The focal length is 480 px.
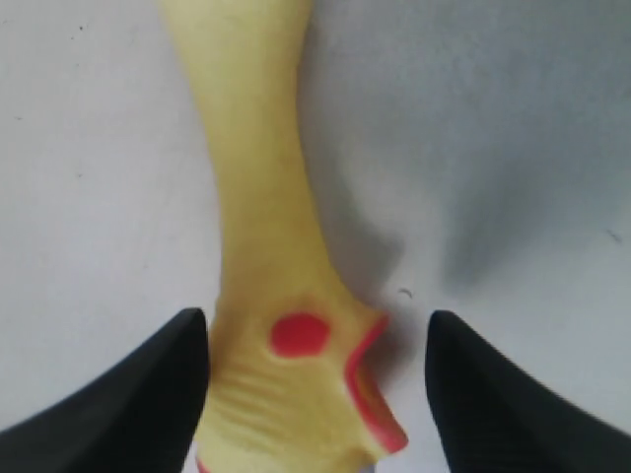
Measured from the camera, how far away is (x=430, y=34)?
0.141m

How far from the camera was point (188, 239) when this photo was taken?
0.493ft

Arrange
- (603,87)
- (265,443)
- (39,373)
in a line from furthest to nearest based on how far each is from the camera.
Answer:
(39,373), (603,87), (265,443)

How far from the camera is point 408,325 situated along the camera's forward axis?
0.472 ft

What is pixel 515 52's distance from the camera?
139 mm

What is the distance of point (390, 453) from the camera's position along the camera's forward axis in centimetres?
11.7

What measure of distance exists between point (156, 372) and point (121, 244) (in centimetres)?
7.7

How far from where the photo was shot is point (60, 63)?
15.4 cm

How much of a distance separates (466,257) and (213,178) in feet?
0.260

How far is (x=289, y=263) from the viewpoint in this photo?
122 millimetres

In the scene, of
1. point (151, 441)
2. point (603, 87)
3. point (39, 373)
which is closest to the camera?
point (151, 441)

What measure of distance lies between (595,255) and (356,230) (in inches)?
2.64

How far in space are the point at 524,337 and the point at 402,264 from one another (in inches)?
1.56

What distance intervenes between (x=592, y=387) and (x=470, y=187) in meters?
0.066

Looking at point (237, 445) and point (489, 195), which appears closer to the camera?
point (237, 445)

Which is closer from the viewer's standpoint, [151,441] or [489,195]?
[151,441]

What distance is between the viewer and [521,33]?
13.8cm

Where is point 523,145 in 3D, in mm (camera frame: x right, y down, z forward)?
(59, -20, 139)

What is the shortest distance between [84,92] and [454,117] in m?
0.113

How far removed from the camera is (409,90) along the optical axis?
0.466 ft

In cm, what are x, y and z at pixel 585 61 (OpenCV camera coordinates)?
(7.5, -4.3, 13.7)

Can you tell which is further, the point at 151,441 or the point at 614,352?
the point at 614,352

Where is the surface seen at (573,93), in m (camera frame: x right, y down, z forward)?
(0.072, -0.034, 0.137)
